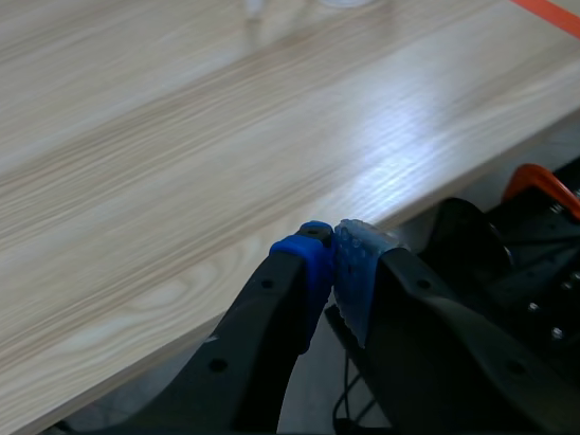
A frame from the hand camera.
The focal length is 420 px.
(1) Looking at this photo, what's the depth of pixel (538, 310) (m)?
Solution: 0.406
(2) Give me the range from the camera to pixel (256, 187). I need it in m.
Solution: 0.281
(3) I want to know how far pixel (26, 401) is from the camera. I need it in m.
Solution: 0.230
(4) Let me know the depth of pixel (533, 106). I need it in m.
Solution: 0.277
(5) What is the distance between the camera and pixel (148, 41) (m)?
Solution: 0.399
